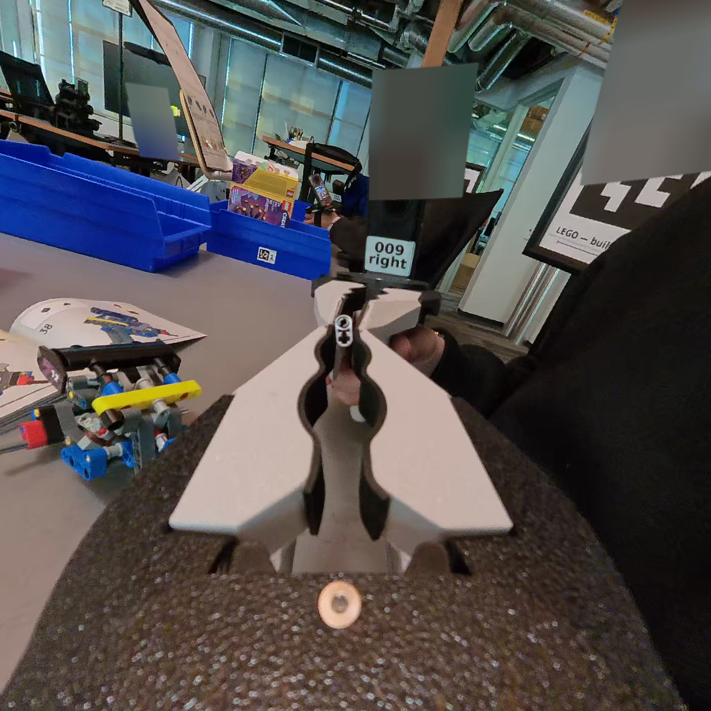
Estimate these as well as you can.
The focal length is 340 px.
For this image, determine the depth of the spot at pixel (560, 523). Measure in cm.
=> 6.5 centimetres
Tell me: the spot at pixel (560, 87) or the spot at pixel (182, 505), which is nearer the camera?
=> the spot at pixel (182, 505)
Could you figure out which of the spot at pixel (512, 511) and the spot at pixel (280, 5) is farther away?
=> the spot at pixel (280, 5)
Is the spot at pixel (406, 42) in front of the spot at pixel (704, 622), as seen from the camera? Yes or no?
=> no
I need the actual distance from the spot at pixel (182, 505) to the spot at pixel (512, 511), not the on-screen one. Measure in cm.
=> 6.4 centimetres
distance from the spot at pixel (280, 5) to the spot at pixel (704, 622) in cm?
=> 686.7 centimetres
